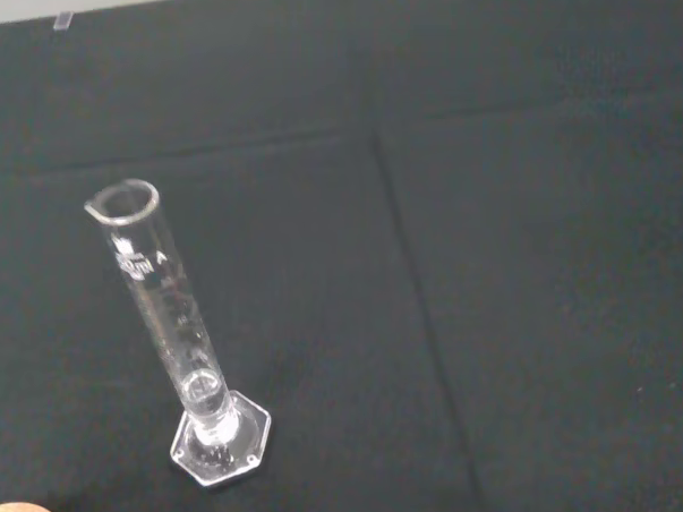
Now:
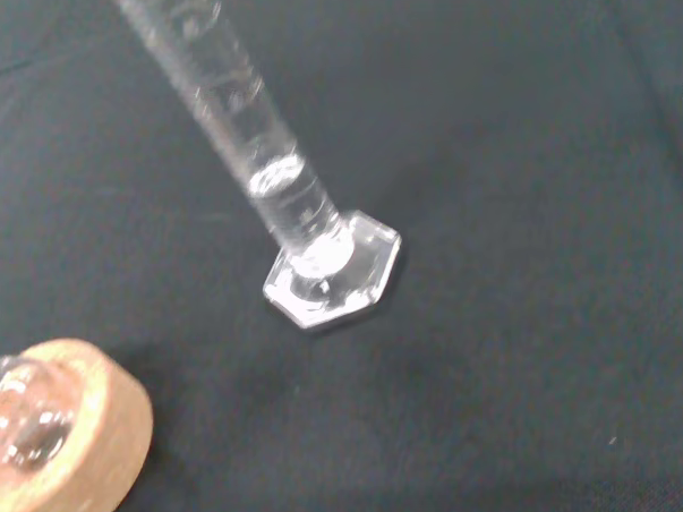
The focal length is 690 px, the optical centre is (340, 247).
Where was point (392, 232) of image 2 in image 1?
[265, 410]
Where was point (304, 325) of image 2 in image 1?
[204, 484]
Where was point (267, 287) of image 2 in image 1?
[174, 451]
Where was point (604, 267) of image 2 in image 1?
[402, 444]
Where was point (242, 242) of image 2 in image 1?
[144, 410]
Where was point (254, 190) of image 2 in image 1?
[185, 397]
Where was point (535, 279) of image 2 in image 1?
[361, 451]
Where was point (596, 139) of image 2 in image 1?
[395, 348]
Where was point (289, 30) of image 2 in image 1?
[163, 211]
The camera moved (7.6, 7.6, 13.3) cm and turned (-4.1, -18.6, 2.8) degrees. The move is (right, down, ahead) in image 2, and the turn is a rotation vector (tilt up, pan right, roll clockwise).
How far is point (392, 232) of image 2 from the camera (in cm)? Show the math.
In image 1: (265, 410)
Lens distortion: small
With the camera's turn undone = (265, 410) rotated by (4.1, 18.6, -2.8) degrees = (498, 359)
Parallax in y = 359 − 232 = 127 px
Pixels from centre = 359 − 247 = 112 px
Depth = (focal length × move down − pixels from centre × move ahead) / parallax = (690 × 7.6 − 112 × 13.3) / 127 = (5244 − 1489.6) / 127 = 3754.4 / 127 = 29.6 cm
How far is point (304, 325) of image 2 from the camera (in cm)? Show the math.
In image 1: (204, 484)
Lens distortion: small
With the camera's turn undone = (204, 484) rotated by (4.1, 18.6, -2.8) degrees = (441, 429)
Parallax in x = 441 − 304 = 137 px
Pixels from centre = 441 − 340 = 101 px
Depth = (focal length × move right − pixels from centre × move ahead) / parallax = (690 × 7.6 − 101 × 13.3) / 137 = (5244 − 1343.3) / 137 = 3900.7 / 137 = 28.5 cm
